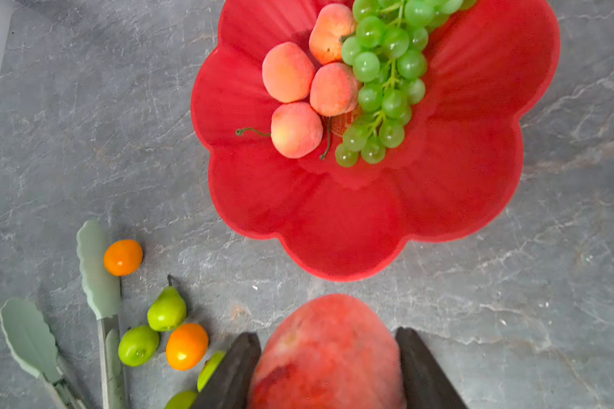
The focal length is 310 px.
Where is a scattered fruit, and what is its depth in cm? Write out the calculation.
Location: (187, 341)
Endpoints: (166, 347), (207, 347)
Size in the image = 207 − 166 = 41 px
True size ≈ 3.3 cm
Distance = focal length × true size ÷ size in the image = 310 × 3.3 ÷ 41 = 25.0 cm
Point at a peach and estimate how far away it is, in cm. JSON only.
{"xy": [327, 388], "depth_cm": 6.9}
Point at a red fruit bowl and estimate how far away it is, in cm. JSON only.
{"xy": [342, 216], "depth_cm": 22.8}
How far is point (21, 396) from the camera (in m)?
0.349
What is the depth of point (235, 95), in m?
0.271
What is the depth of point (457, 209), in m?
0.183
